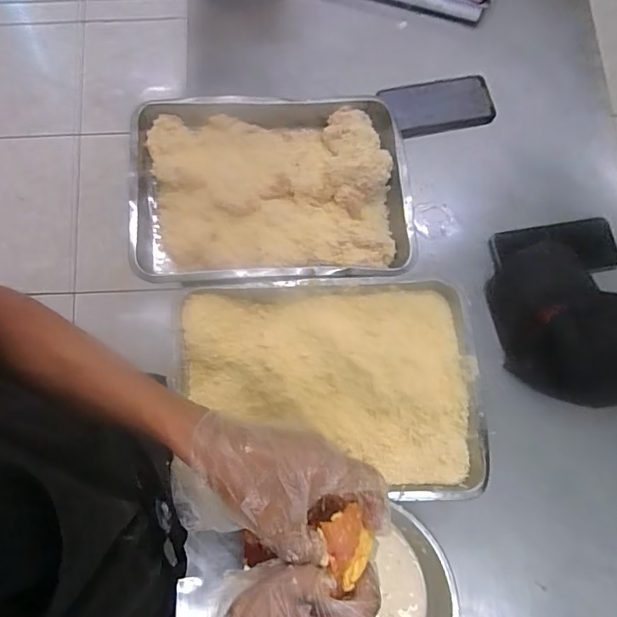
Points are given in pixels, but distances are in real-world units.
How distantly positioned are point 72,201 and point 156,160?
3.827ft

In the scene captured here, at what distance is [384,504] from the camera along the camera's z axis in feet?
1.122

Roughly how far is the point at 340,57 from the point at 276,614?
82.6 cm

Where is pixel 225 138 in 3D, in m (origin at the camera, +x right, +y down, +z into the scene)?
(-0.133, -0.252, 0.730)

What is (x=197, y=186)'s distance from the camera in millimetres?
686

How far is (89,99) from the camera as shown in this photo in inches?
70.19

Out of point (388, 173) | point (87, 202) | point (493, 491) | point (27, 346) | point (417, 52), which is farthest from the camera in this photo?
point (87, 202)

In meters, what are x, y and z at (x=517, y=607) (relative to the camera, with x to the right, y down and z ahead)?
(0.246, 0.365, 0.590)

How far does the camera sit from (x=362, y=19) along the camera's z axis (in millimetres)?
878

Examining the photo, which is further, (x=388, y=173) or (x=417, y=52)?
(x=417, y=52)

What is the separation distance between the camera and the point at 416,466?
0.600 meters

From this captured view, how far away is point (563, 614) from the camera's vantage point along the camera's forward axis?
23.55 inches

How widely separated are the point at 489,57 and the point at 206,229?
1.788 ft

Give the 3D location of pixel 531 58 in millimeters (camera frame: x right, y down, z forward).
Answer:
(340, -393, 890)

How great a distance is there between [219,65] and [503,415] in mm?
697

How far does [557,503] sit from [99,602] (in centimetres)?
58.6

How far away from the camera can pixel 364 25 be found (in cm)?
87.2

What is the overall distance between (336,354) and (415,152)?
1.149 ft

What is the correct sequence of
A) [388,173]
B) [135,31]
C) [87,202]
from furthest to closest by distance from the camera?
[135,31] > [87,202] > [388,173]

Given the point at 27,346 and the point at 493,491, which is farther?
the point at 493,491

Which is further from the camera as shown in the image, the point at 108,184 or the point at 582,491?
the point at 108,184

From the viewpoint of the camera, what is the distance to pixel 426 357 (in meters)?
0.647

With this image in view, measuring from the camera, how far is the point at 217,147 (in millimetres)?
722
